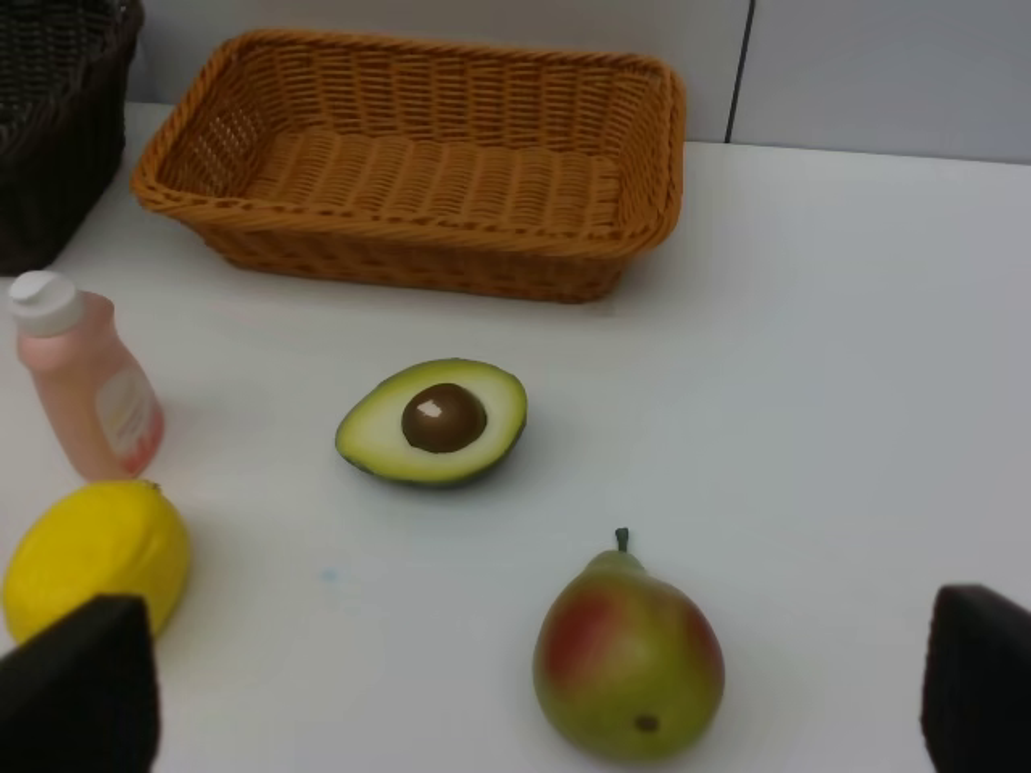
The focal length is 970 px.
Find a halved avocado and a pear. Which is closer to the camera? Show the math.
Halved avocado: pixel (432, 422), depth ≈ 44.9 cm
Pear: pixel (627, 661), depth ≈ 34.7 cm
Comparison: 34.7 < 44.9
Closer: pear
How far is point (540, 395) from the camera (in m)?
0.515
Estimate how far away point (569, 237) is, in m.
0.499
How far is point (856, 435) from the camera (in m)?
0.494
